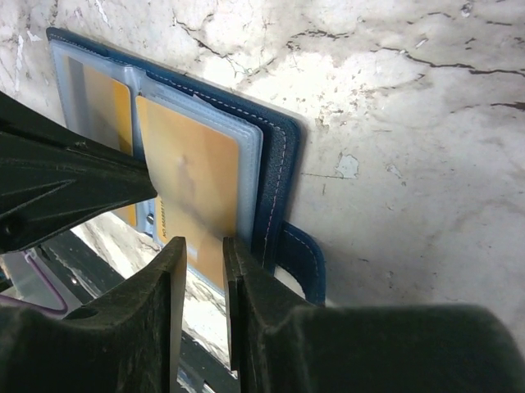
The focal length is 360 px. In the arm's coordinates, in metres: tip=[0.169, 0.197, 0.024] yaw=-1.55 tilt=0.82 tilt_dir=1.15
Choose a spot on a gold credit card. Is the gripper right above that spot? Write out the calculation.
Gold credit card: at (192, 153)
Spot straight below the gripper: (217, 235)
Gap right in the picture ~ -0.011 m
Gap up in the picture ~ 0.035 m
Picture right, in the arm's axes = (cos(yaw), sin(yaw)) = (cos(-1.55), sin(-1.55)) = (0.021, -1.000)
Picture up, in the arm's axes = (-sin(yaw), cos(yaw)) = (1.000, 0.021)
Move = gap right * picture right + gap up * picture up = -0.011 * (0.021, -1.000) + 0.035 * (1.000, 0.021) = (0.035, 0.012) m
Target = tip + move = (0.169, 0.197) + (0.035, 0.012) = (0.204, 0.209) m
Distance to move = sqrt(0.035**2 + 0.012**2) = 0.037 m
Lined up (within 0.02 m)? 0.037 >= 0.02, so no
